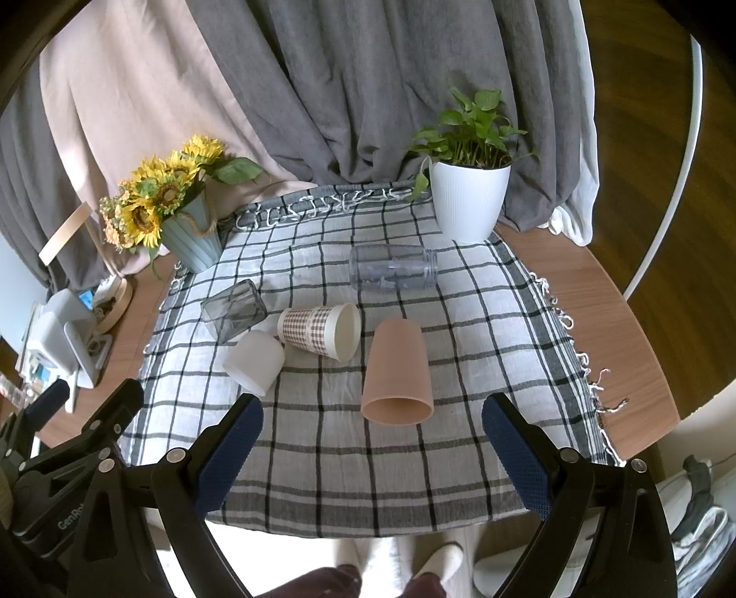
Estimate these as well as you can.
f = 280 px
In standard pixel coordinates, does the pale blue vase have a smaller x-coordinate than the checked paper cup at (322, 330)? Yes
Working rightmost-first in the camera view, which should be grasped before the other, the pale blue vase or the checked paper cup at (322, 330)? The checked paper cup
Making a collage where they overlap and the real depth order is kept, which of the frosted white cup at (255, 361) or the pale blue vase goes in front? The frosted white cup
If this photo were flipped left to right, would the frosted white cup at (255, 361) appear to the left or right of the peach cup at (398, 373)? Right
